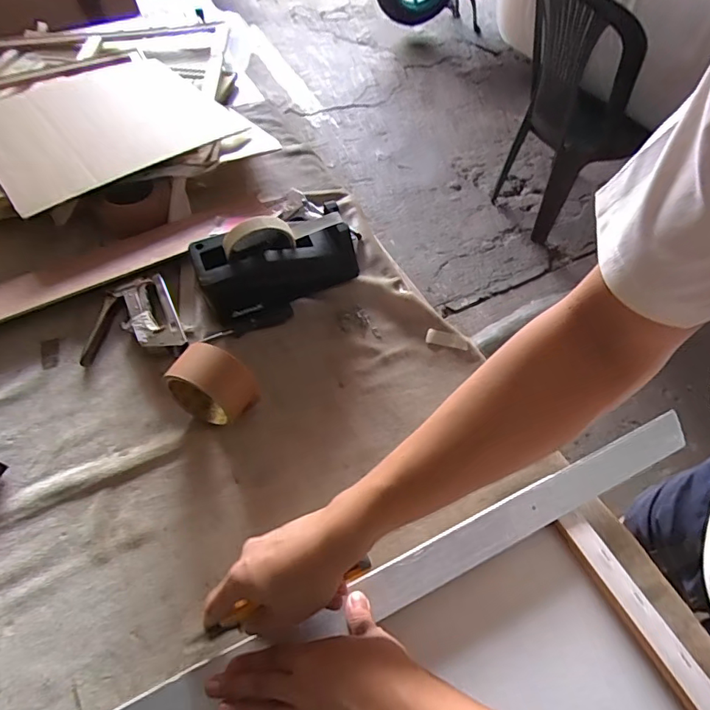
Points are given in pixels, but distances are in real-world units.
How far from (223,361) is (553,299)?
1440mm

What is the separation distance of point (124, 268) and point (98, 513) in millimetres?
329

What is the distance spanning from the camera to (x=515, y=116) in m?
2.39

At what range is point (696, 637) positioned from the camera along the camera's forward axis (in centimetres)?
44.2

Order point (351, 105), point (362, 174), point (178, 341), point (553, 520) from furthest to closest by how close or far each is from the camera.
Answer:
point (351, 105) → point (362, 174) → point (178, 341) → point (553, 520)

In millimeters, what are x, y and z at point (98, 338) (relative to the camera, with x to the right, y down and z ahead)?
(-326, -21, 621)

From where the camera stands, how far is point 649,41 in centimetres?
135.5

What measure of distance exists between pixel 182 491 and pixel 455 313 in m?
1.30

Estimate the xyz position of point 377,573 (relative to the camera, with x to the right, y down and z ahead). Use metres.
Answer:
(0.021, 0.203, 0.453)

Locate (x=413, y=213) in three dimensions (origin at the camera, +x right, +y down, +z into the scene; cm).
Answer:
(23.6, -57.4, 197.8)

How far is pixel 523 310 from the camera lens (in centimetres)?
165.9

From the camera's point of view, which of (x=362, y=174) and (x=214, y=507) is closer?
(x=214, y=507)

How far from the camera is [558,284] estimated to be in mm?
1744

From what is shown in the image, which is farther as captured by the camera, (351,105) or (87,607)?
(351,105)

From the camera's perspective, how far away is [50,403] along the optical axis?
57.5 cm

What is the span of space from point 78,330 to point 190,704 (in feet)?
1.50

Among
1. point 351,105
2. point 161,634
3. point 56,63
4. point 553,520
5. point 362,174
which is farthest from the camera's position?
point 351,105

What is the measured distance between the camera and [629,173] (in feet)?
1.06

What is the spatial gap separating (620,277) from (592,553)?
12.02 inches

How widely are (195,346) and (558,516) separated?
0.41 metres

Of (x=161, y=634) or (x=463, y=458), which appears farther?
(x=161, y=634)

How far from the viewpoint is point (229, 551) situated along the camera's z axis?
48.3 centimetres

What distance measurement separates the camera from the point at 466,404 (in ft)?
1.15
